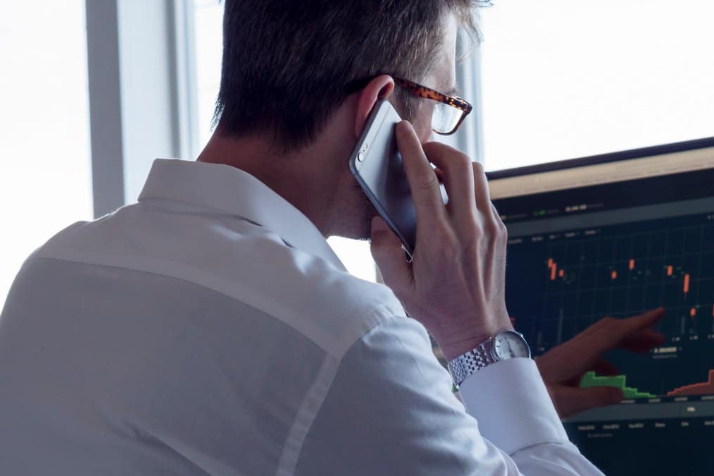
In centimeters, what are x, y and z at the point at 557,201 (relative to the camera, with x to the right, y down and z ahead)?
(24, -4, 164)

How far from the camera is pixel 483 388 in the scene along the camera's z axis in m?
1.16

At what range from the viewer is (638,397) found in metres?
1.49

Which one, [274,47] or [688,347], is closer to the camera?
[274,47]

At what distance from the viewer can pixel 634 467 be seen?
4.86ft

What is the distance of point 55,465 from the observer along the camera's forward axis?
1.00 meters

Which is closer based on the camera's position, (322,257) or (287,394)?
(287,394)

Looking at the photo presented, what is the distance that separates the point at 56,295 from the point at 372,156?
0.98 feet

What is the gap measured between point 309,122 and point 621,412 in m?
0.54

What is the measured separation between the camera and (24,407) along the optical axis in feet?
3.39

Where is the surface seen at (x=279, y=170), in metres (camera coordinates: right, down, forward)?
(-0.06, -0.06, 1.19)

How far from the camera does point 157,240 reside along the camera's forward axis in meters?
1.05

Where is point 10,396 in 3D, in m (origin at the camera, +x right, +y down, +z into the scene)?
(-0.25, 0.12, 1.05)

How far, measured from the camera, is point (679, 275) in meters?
1.49

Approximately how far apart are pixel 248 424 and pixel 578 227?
76cm

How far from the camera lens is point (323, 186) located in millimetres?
1200

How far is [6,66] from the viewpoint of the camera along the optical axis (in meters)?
4.01

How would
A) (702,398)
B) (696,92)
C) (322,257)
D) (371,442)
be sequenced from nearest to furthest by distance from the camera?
(371,442)
(322,257)
(702,398)
(696,92)

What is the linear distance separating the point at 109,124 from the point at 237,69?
2.24 meters

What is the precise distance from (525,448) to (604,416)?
396 millimetres

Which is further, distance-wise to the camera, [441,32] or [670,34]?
[670,34]

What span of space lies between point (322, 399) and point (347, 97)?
35cm

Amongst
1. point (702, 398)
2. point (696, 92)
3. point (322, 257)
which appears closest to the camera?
point (322, 257)
